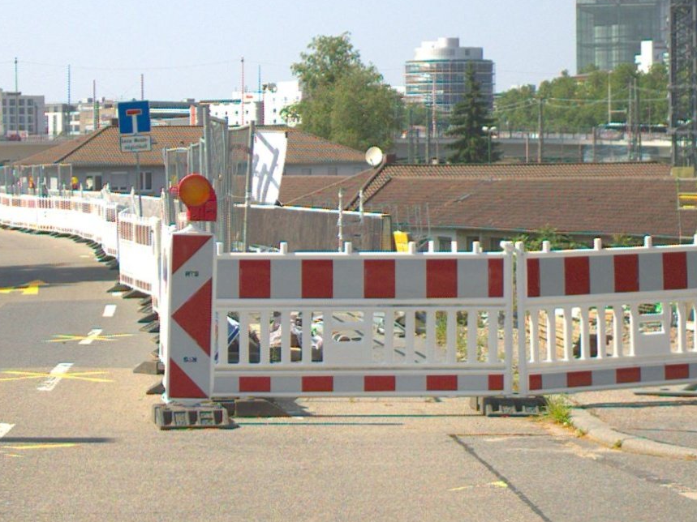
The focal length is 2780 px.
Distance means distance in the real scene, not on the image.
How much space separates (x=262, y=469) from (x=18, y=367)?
8179 millimetres

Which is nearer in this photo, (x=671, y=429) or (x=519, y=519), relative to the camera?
(x=519, y=519)

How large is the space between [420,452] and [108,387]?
17.7 ft

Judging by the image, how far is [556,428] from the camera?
1727 centimetres

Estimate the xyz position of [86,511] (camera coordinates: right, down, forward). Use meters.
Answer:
(-1.20, 1.14, 12.67)

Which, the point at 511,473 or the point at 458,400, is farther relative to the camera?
the point at 458,400

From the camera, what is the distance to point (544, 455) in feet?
50.5

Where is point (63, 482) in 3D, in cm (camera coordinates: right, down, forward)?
(-142, 110, 1386)

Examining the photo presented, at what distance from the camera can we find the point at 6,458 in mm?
15170

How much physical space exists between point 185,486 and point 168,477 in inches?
17.2

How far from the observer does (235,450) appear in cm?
1560

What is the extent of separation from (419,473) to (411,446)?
4.88 feet

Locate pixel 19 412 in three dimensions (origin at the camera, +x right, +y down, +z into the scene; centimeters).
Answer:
(-215, 98, 1815)

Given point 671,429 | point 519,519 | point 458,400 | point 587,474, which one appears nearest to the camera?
point 519,519

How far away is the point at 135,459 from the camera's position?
49.5ft

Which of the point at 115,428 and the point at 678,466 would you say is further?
the point at 115,428

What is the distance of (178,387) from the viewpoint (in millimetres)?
19694

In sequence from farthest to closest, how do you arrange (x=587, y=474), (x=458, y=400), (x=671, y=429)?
(x=458, y=400), (x=671, y=429), (x=587, y=474)

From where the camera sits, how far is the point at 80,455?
15.2m

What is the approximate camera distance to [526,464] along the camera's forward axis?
15.0 meters

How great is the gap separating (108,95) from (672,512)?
39.1m

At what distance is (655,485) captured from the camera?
45.2 feet

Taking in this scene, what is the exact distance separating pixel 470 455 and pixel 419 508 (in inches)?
98.4
